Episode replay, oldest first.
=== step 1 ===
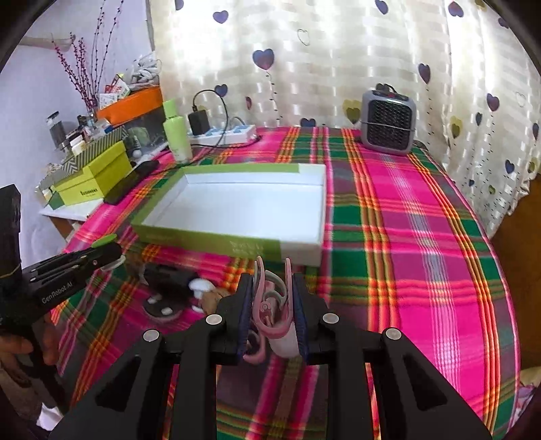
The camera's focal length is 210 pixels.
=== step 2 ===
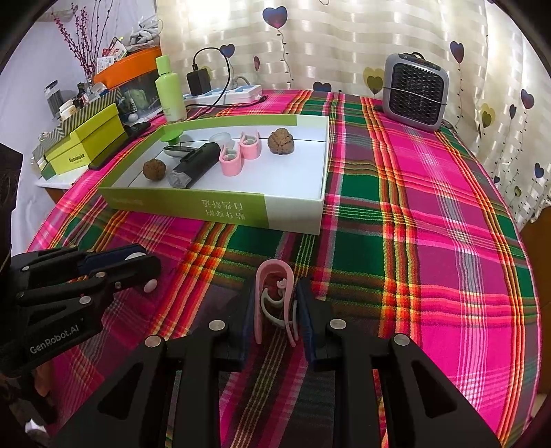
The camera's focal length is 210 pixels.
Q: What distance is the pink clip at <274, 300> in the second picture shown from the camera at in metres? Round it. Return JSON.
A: {"value_m": 0.12}
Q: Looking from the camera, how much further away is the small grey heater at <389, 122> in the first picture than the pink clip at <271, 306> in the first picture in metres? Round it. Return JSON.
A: {"value_m": 0.21}
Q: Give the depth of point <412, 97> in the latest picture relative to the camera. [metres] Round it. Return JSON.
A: {"value_m": 0.24}
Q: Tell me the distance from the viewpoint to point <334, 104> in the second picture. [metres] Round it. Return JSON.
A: {"value_m": 0.35}
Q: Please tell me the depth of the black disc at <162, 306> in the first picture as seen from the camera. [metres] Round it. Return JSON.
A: {"value_m": 0.16}
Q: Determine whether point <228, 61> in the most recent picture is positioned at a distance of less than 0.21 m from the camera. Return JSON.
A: {"value": false}
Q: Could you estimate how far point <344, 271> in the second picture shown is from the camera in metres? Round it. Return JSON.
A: {"value_m": 0.13}
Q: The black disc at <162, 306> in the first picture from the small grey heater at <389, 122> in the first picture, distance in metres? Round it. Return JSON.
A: {"value_m": 0.46}
